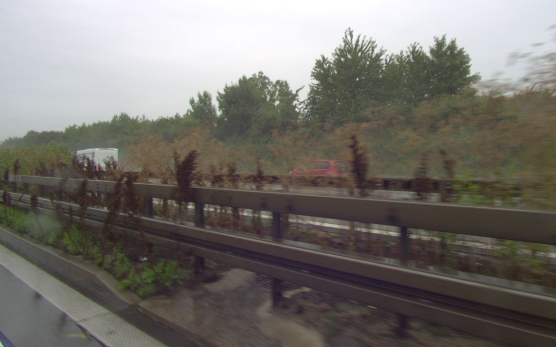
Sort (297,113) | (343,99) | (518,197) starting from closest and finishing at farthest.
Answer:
(518,197), (343,99), (297,113)

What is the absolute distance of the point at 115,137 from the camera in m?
75.8

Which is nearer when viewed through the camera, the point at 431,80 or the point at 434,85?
the point at 434,85

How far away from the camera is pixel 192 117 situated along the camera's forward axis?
63351mm

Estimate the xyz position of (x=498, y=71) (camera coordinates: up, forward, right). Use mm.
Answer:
(1006, 3617, 2247)

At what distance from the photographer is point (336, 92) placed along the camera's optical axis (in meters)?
34.3

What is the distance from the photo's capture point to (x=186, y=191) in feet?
18.7

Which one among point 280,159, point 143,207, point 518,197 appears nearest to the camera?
point 518,197

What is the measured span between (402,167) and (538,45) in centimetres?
182

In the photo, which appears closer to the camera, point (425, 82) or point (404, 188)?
point (404, 188)

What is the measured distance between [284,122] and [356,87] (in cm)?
816

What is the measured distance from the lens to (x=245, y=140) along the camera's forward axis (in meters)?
44.3

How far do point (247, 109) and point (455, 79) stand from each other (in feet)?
75.0

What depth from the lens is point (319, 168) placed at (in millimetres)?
4624

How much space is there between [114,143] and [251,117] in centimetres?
3580

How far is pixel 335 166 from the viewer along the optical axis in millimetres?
4584

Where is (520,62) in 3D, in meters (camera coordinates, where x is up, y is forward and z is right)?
(0.89, 2.90, 1.99)

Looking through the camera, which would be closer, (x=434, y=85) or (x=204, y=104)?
(x=434, y=85)

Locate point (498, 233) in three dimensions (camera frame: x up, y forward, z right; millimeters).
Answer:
(-354, 2183, 1333)

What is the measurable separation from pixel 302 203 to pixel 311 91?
35072mm

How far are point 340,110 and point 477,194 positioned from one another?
3038 centimetres

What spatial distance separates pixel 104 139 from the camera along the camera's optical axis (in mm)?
75232

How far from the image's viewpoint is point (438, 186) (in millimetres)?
4035
